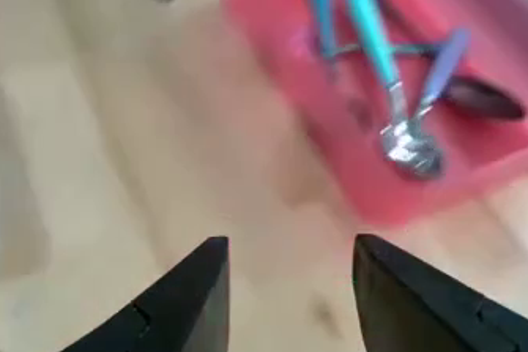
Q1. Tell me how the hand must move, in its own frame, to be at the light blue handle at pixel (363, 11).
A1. right by 7.1 centimeters, up by 3.7 centimeters, forward by 33.6 centimeters

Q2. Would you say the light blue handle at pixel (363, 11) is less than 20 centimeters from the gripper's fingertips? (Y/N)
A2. N

